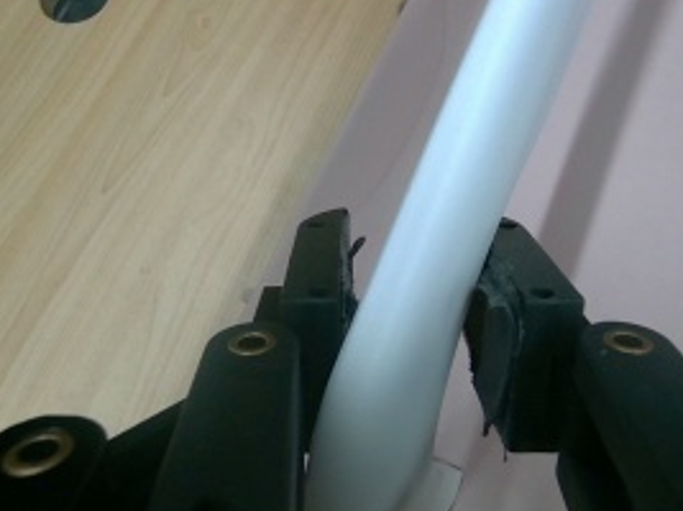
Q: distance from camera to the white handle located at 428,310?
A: Approx. 3.4 in.
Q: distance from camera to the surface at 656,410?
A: Approx. 2.5 in.
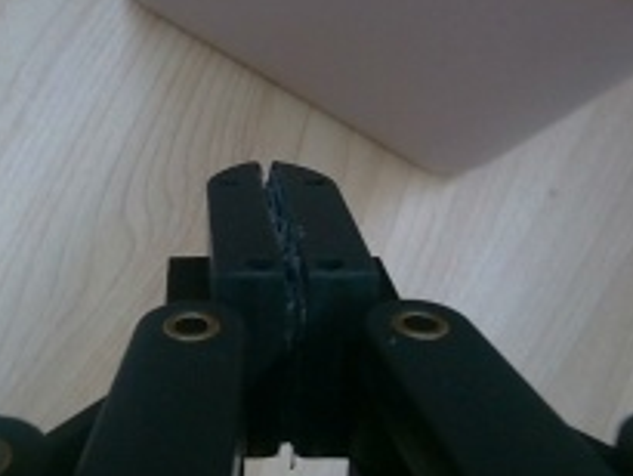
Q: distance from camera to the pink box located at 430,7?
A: Approx. 6.1 in.
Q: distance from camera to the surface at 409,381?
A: Approx. 2.8 in.
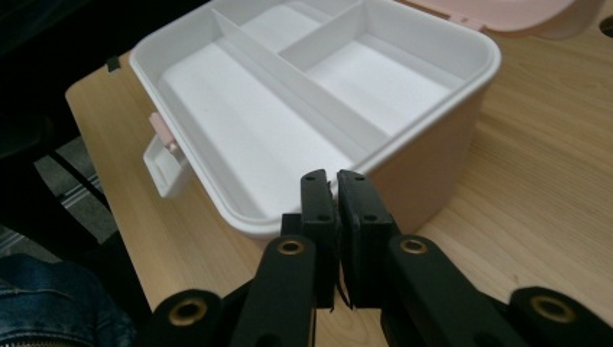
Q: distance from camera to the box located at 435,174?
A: Approx. 7.4 in.
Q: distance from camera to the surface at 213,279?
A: Approx. 10.1 in.
